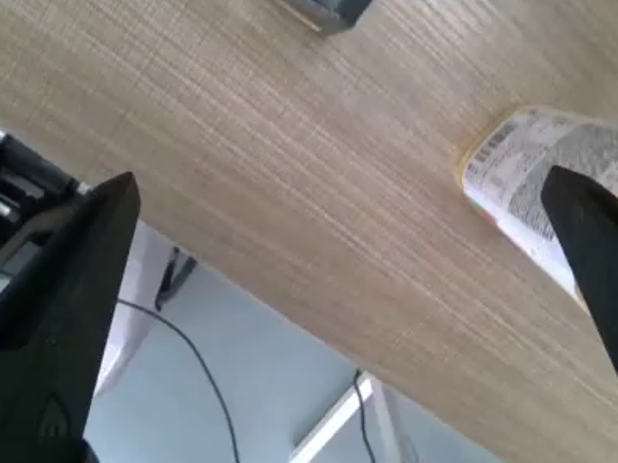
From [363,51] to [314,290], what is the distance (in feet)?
0.455

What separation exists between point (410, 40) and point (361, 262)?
0.126 meters

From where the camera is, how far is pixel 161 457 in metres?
1.214

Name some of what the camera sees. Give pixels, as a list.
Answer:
- labelled clear bottle (615,191)

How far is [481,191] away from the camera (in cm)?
25.4

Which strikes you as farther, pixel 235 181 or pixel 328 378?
pixel 328 378

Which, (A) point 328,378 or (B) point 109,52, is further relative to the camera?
(A) point 328,378

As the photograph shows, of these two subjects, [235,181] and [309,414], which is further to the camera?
[309,414]

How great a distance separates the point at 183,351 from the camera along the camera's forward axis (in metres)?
1.132

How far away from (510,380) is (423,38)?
224 millimetres

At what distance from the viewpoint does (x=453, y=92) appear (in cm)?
27.3

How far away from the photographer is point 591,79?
274 mm

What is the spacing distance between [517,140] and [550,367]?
0.174 meters

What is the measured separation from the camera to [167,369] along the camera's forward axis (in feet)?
3.748

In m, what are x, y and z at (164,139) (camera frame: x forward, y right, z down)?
(0.273, -0.077, -0.050)

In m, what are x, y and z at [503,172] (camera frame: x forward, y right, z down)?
(0.239, 0.090, -0.028)

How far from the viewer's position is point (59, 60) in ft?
0.840

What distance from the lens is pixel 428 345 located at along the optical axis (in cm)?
32.7
